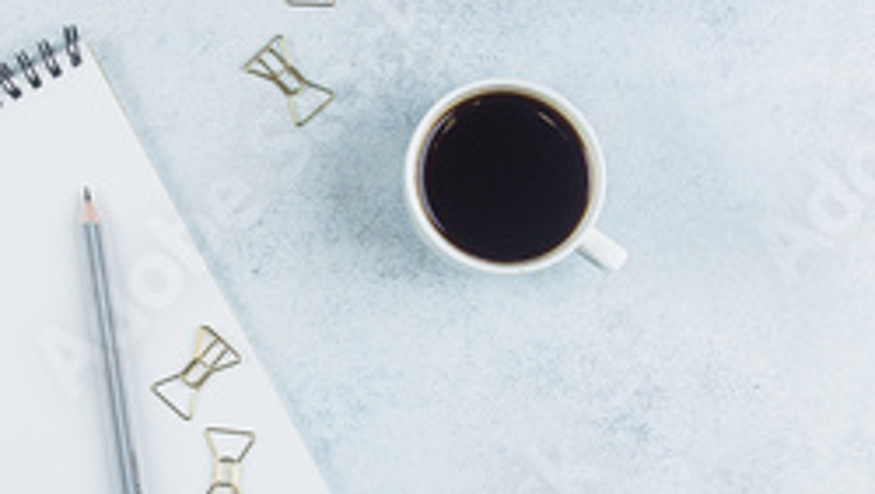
Not the pixel distance, the real one: how far is the gray pencil at pixel (124, 436) from the spiral notebook at pixel (19, 373)? -> 1.8 inches
Width of the white coffee cup please. -> 2.6 inches
what depth is the white coffee cup at -> 26.0 inches
